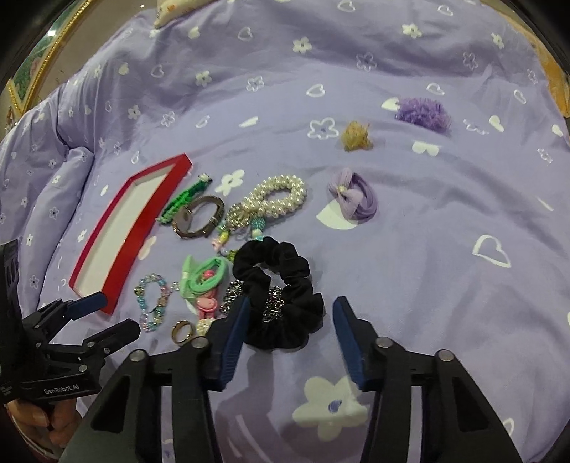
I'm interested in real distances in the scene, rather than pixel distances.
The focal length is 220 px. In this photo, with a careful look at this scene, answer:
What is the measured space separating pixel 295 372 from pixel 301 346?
1.8cm

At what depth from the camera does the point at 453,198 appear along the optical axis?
158 millimetres

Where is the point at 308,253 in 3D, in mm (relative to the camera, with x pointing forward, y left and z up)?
(176, -15, -8)

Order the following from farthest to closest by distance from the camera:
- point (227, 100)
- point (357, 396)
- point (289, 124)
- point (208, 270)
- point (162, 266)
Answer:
point (227, 100) → point (289, 124) → point (162, 266) → point (208, 270) → point (357, 396)

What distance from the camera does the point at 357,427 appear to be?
84 mm

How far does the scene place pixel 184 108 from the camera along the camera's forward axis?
0.428 m

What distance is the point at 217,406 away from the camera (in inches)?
4.36

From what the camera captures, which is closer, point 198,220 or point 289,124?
point 198,220

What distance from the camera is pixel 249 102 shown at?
373 millimetres

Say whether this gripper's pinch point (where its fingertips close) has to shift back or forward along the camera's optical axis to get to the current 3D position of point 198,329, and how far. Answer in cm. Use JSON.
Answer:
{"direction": "forward", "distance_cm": 2.2}

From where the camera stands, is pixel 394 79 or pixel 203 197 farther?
pixel 394 79

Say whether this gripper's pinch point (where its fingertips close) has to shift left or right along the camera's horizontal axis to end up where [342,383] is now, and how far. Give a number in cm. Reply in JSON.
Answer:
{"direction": "right", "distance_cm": 2.9}

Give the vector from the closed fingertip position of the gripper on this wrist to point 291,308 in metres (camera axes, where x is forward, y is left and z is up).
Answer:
(0.000, 0.000, -0.002)

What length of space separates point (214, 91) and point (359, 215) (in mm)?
473

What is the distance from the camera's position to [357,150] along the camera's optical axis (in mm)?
229

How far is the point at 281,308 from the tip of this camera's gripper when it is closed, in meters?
0.009

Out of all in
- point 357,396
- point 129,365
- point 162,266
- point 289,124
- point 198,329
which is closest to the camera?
point 129,365

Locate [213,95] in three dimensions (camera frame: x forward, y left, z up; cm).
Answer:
(41.0, 18.0, 35.1)

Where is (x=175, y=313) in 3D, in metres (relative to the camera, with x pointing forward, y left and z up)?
(0.174, 0.104, -0.063)

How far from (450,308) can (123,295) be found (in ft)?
1.081

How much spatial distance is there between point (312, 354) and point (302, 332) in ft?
0.053

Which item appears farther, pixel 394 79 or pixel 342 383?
pixel 394 79

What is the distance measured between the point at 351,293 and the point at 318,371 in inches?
2.25

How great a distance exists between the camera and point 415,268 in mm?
137

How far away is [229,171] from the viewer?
0.917ft

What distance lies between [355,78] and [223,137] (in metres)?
0.278

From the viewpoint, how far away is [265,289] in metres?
0.151
